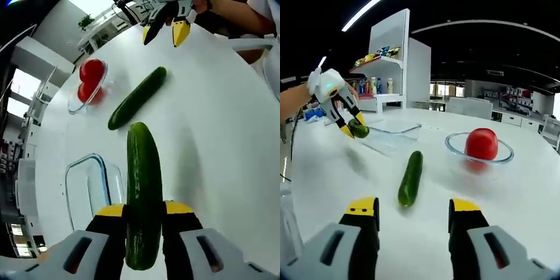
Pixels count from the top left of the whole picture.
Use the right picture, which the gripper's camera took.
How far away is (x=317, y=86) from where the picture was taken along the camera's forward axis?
171mm

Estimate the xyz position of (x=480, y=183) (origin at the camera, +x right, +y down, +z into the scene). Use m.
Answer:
(0.129, 0.092, 0.226)

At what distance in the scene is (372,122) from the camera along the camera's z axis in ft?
1.505

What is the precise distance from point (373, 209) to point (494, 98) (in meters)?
6.739

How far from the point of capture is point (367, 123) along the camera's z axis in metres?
0.441

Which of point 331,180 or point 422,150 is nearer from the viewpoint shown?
point 331,180

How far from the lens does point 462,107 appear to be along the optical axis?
111.2cm

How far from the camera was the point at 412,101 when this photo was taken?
297.7cm

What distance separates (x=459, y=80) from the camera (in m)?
5.115

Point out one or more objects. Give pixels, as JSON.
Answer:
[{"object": "round glass bowl", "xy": [477, 168]}]

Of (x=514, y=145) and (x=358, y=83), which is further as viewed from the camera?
(x=358, y=83)

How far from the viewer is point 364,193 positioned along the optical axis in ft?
0.631

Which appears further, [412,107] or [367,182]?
[412,107]

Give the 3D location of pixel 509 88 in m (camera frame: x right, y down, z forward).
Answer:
(4.534, -2.604, 4.633)

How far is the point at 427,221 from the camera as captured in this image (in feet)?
0.494

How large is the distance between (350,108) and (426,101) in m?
2.851

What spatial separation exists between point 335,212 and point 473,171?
296 mm

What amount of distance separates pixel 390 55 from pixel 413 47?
2.122 m
